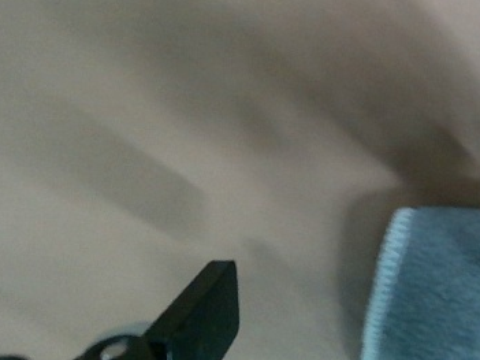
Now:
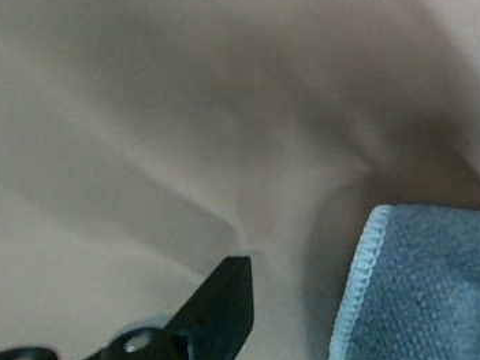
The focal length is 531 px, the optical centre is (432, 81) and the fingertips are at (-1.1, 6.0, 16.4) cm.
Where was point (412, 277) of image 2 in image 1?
[434, 273]
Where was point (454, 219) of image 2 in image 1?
[471, 219]
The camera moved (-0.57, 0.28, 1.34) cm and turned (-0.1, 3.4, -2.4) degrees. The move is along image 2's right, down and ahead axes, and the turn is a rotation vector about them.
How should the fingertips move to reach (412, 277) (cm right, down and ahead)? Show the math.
Match in image 1: (434, 273)
Lens distortion: small, but there's too little parallax to triangulate reliably
Depth by eye ≈ 13.8 cm
Right of the camera = (x - centre x) × depth / focal length = (412 - 432) × 13.8 / 531 = -0.5 cm
Down from the camera = (y - centre y) × depth / focal length = (277 - 81) × 13.8 / 531 = 5.1 cm
From the fingertips = (right, down, depth) - fingertips = (-0.5, 5.1, 13.8) - (-1.1, 6.0, 16.4) = (0.6, -0.9, -2.6) cm
Between the fingers? maybe
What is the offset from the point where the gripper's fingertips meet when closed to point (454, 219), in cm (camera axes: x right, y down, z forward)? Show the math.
Match in image 1: (471, 219)
Lens distortion: small
Corrected for the turn = (471, 219) rotated by (0.1, -3.4, 2.4) degrees = (434, 219)
Parallax in x = 434 - 454 = -20 px
Pixels from centre = 434 - 432 = 2 px
Depth = (focal length × move right - pixels from centre × move ahead) / parallax = (531 × (-0.57) - 2 × 1.34) / (-20) = (-302.67 - 2.68) / (-20) = -305.35 / (-20) = 15.3 cm
Right of the camera = (x - centre x) × depth / focal length = (454 - 432) × 15.3 / 531 = 0.6 cm
Down from the camera = (y - centre y) × depth / focal length = (219 - 81) × 15.3 / 531 = 4.0 cm
From the fingertips = (right, down, depth) - fingertips = (0.6, 4.0, 15.3) - (-1.1, 6.0, 16.4) = (1.7, -2.0, -1.1) cm
Between the fingers? no
